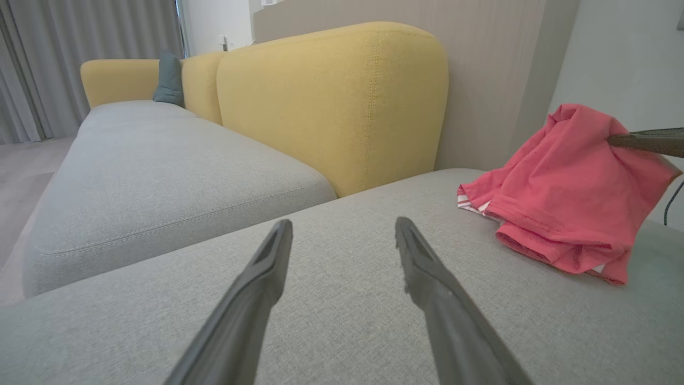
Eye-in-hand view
- i need the depth for point x=305, y=291
- 0.23m
- i need the depth for point x=175, y=13
- 2.77m
- i need the depth for point x=165, y=87
- 1.94m
- i need the depth for point x=565, y=284
- 0.25m
- i need the depth for point x=53, y=126
- 2.45m
